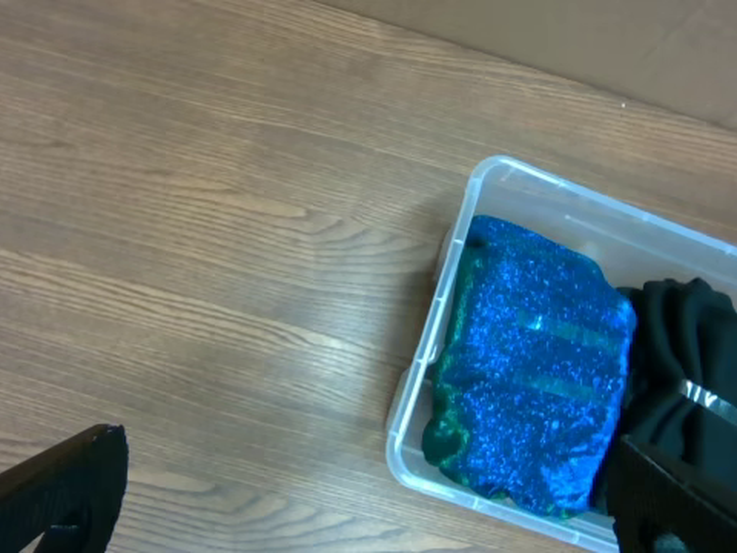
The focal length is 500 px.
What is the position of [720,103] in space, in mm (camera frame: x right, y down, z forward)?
(420, -206, 592)

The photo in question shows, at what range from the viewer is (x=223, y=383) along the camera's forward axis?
0.484m

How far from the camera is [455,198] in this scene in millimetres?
556

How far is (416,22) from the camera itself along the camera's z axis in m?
0.585

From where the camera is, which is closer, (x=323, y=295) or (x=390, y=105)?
(x=323, y=295)

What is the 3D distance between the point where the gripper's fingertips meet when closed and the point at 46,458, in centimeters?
5.2

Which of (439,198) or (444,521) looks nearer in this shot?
(444,521)

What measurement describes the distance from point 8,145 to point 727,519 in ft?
2.066

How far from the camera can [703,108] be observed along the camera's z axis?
23.84 inches

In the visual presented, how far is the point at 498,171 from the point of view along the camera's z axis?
42.2cm

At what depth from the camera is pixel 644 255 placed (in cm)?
47.8

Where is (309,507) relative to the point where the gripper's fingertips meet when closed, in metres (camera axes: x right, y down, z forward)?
(-0.055, 0.185, 0.376)

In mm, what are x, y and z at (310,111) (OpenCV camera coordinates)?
(-64, -184, 556)

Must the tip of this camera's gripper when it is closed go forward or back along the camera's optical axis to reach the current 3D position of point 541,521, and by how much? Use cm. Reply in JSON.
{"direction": "forward", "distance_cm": 27.0}

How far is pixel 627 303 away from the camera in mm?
425

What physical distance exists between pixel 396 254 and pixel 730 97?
438 mm

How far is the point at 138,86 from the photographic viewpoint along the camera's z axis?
0.536 meters

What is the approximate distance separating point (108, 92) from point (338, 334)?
35.8 centimetres

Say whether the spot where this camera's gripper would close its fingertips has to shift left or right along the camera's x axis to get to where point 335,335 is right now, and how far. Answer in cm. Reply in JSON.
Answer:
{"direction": "left", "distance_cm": 3.2}

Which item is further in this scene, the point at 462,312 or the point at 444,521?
the point at 444,521

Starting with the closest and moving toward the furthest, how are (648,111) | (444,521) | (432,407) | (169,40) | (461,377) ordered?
(461,377) < (432,407) < (444,521) < (169,40) < (648,111)

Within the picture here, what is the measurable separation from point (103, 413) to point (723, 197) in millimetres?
731

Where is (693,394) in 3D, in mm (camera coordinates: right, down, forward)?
(259, 94, 396)

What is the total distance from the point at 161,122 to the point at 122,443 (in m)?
0.510

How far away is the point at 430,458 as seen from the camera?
1.281ft

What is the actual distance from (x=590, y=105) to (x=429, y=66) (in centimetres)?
20.3

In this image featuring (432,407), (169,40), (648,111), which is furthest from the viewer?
(648,111)
